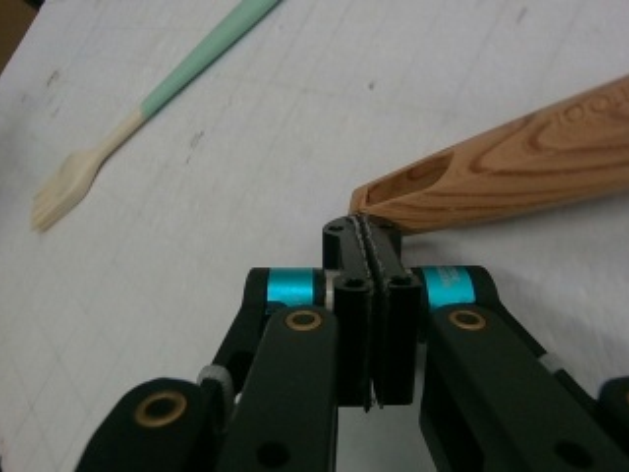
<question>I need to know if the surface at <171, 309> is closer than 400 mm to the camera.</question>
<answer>Yes</answer>
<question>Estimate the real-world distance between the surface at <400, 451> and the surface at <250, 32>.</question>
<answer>173 mm</answer>
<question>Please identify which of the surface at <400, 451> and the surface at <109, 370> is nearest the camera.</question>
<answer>The surface at <400, 451></answer>
